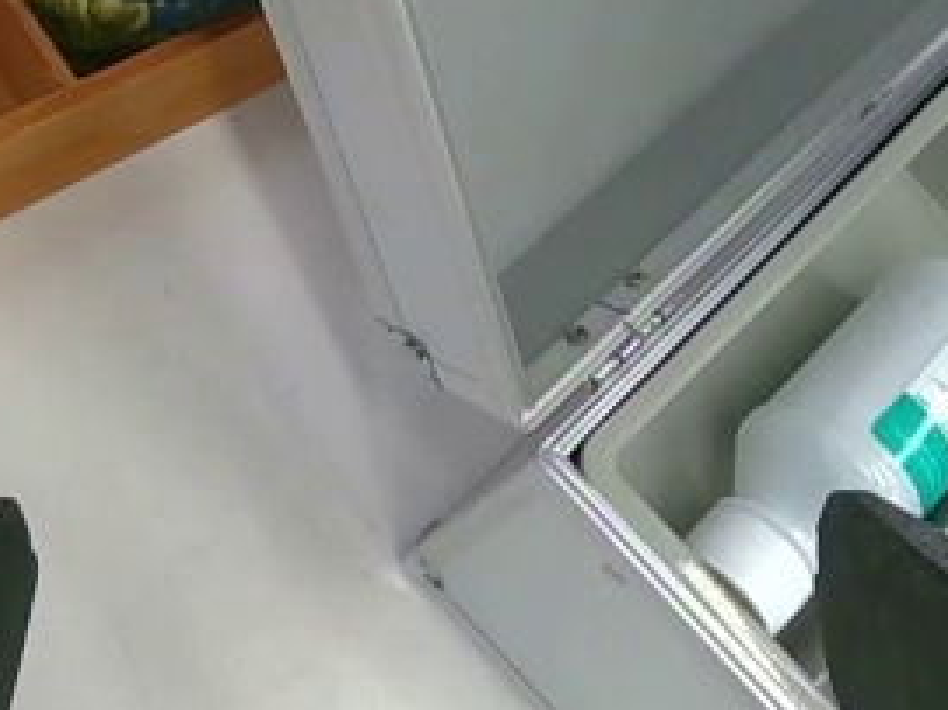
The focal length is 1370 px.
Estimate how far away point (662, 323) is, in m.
0.304
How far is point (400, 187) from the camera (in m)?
0.266
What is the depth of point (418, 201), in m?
0.264
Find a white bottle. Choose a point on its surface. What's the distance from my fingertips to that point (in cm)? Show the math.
Where the fingertips would meet: pixel (416, 524), depth ≈ 14.9 cm
White bottle: pixel (932, 365), depth ≈ 31.7 cm
Ahead = object depth - fingertip depth = 31.7 - 14.9 = 16.8 cm
Right of the fingertips ≈ 11.7 cm
Down from the fingertips ≈ -1.5 cm
Total distance = √(ahead² + right² + down²) = √(16.8² + 11.7² + (-1.5)²) = 20.5 cm
